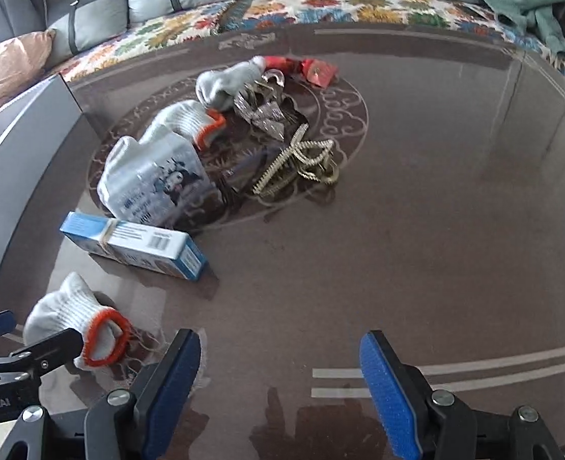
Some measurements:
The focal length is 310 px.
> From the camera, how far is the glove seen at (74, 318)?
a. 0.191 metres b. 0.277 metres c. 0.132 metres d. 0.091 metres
a. 0.191 metres
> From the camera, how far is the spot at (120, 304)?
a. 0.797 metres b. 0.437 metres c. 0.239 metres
c. 0.239 metres
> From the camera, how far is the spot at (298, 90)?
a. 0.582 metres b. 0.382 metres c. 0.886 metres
b. 0.382 metres
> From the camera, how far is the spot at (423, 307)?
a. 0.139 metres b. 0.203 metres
b. 0.203 metres
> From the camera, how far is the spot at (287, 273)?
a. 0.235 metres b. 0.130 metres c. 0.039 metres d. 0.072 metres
a. 0.235 metres
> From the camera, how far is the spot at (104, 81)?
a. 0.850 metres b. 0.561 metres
b. 0.561 metres
